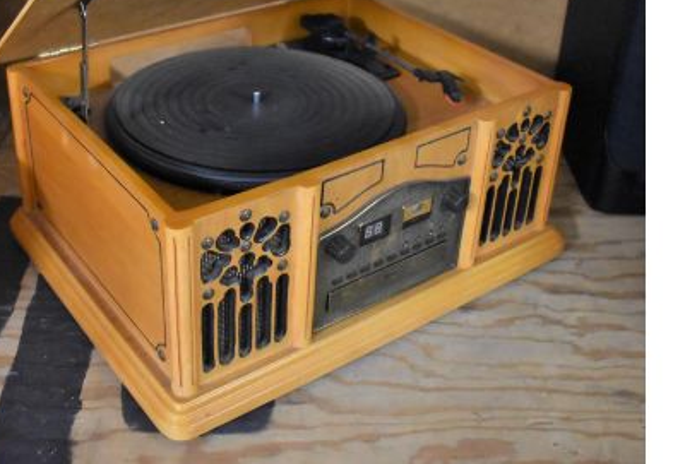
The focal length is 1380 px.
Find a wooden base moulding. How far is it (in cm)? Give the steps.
Pixel: (279, 368)
Endpoints: (89, 338), (562, 245)
Size in pixels = √((562 - 89)² + (338 - 245)²) = 482 px
Physical size ≈ 44.5 cm
Distance = focal length × physical size / size in pixels = 1380 × 44.5 / 482 = 127.4 cm
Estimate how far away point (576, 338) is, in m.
1.327
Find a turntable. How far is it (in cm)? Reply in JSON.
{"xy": [273, 132], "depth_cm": 127.0}
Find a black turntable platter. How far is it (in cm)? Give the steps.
Pixel: (247, 115)
Endpoints: (107, 122), (401, 108)
Size in pixels = √((401 - 107)² + (122 - 108)²) = 294 px
Physical size ≈ 27.8 cm
Distance = focal length × physical size / size in pixels = 1380 × 27.8 / 294 = 130.5 cm
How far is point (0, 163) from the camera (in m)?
1.569
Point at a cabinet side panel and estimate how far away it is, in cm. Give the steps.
Pixel: (100, 221)
Endpoints: (28, 103), (165, 343)
Size in pixels = √((165 - 28)² + (343 - 103)²) = 276 px
Physical size ≈ 24.8 cm
Distance = focal length × physical size / size in pixels = 1380 × 24.8 / 276 = 124.0 cm
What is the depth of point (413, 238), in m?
1.295
